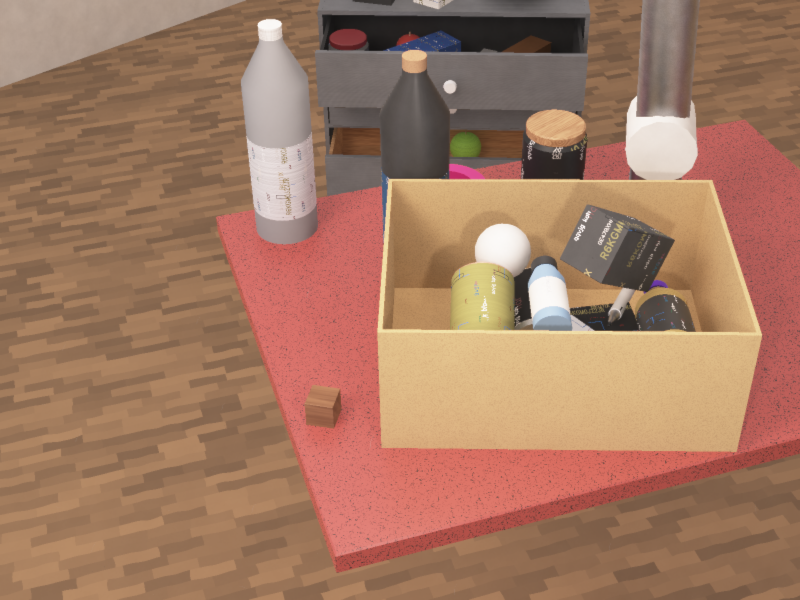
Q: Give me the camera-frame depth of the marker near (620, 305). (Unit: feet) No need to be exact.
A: 5 ft
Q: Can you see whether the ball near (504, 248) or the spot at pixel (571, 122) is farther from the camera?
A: The spot at pixel (571, 122)
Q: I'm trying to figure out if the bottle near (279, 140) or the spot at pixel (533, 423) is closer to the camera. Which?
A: The spot at pixel (533, 423)
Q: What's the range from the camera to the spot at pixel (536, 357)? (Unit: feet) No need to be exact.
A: 4 ft
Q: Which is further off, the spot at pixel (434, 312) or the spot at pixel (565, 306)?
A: The spot at pixel (434, 312)
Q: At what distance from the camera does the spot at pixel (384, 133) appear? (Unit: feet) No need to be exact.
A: 5 ft
